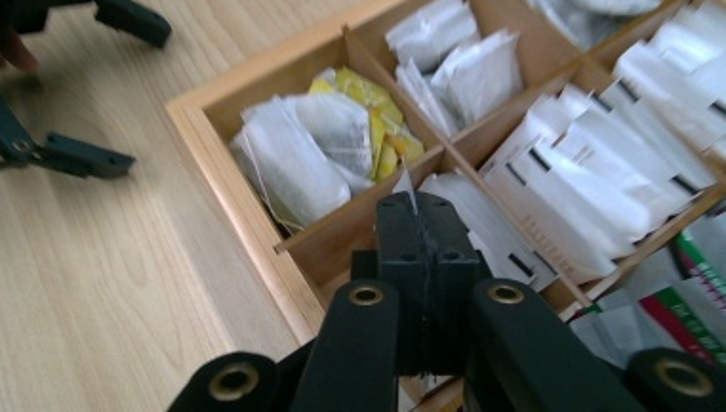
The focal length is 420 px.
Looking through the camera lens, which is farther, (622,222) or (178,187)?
(178,187)

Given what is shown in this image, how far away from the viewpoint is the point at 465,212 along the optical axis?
0.149m

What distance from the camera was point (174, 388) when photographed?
196 mm

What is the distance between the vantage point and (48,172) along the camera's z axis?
0.808ft

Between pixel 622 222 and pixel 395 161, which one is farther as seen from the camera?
pixel 395 161

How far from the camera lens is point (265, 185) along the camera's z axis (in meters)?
0.168

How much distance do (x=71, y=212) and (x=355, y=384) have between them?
0.803 feet

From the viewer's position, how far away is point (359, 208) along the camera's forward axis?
0.486 feet

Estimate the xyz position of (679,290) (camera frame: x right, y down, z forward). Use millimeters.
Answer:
(90, 24, 114)

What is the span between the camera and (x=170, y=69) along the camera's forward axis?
0.270 meters

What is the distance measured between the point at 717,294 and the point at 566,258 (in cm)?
4.4

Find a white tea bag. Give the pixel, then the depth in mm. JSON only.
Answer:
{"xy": [403, 178], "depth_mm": 147}

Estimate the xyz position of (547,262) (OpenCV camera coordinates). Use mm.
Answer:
(59, 18, 131)

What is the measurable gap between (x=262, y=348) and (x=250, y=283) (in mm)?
32

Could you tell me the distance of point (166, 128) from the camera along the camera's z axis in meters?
0.252

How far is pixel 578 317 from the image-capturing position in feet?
0.387

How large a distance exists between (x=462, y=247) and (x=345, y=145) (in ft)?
0.307

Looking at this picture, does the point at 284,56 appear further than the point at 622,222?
Yes
